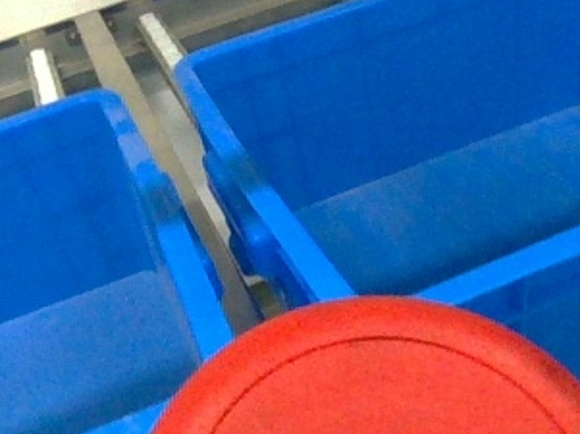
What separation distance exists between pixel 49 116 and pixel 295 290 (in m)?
0.242

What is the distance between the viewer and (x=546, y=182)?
623 millimetres

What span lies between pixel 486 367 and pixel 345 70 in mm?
543

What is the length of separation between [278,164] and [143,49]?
1.940 ft

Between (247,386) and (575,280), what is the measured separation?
0.960 feet

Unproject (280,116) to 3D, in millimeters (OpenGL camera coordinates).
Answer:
(-8, 75, -596)

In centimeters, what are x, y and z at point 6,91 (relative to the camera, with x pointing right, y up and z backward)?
(-40.6, 17.8, -111.7)

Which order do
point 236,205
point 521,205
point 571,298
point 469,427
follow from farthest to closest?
1. point 521,205
2. point 236,205
3. point 571,298
4. point 469,427

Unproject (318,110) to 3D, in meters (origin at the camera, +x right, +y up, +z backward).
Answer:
(0.022, 0.081, -0.605)

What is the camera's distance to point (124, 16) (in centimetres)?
114.9

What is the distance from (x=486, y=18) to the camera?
2.033 ft

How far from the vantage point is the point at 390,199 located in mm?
638

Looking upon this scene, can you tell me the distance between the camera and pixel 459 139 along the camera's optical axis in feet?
2.197

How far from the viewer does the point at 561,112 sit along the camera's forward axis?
69.2 cm

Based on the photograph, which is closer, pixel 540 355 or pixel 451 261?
pixel 540 355

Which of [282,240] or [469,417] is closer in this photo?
[469,417]

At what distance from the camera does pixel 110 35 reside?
3.384 feet

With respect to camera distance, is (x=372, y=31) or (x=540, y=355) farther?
(x=372, y=31)

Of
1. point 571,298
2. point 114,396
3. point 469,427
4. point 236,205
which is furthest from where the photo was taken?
point 114,396

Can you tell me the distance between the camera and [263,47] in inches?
22.21

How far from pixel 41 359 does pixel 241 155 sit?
237 millimetres

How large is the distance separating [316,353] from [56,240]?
537 millimetres

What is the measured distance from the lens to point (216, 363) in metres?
0.070
